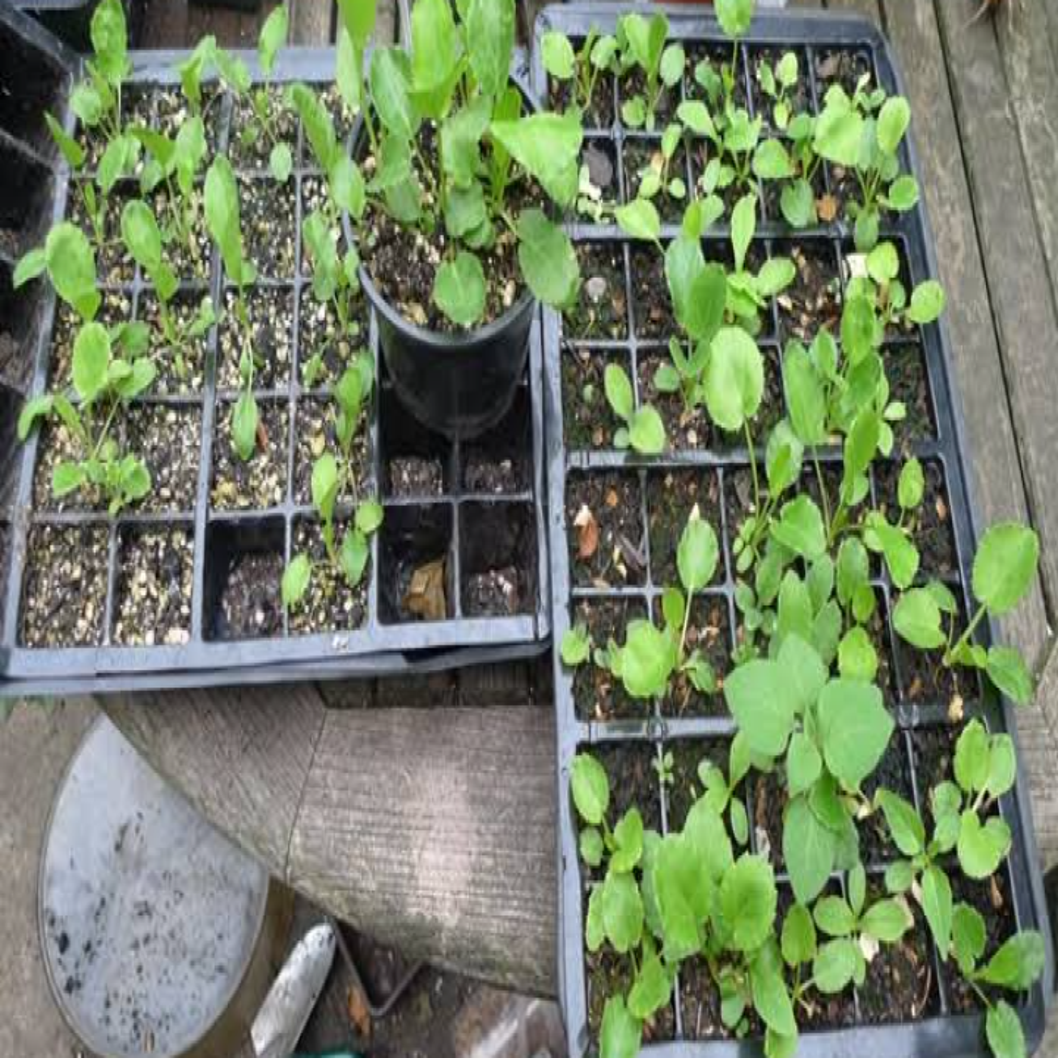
> How much is the distance from the green seedling at (x=97, y=416) to the dry brown leaf at (x=428, y=591)?
0.191m
> Would you say the black plastic plant pot at (x=454, y=366) lies more than 0.6m from where the camera is?
yes
> From the black plastic plant pot at (x=454, y=366), how far is the young plant in cell at (x=241, y=281)?
0.138m
> Quick one: depth of the green seedling at (x=97, y=416)?
0.890m
> How far away does the dry brown leaf at (x=428, y=591) sit from the point where this was shot?
0.907m
